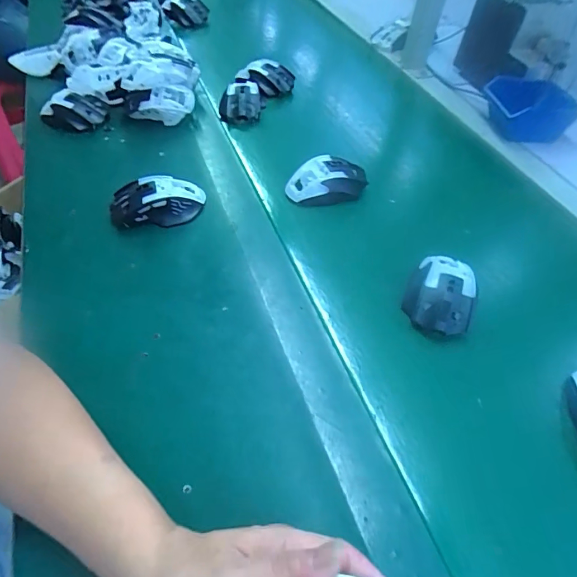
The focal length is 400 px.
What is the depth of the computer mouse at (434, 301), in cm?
45.0
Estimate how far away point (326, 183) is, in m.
0.541
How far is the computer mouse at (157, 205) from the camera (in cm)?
51.5
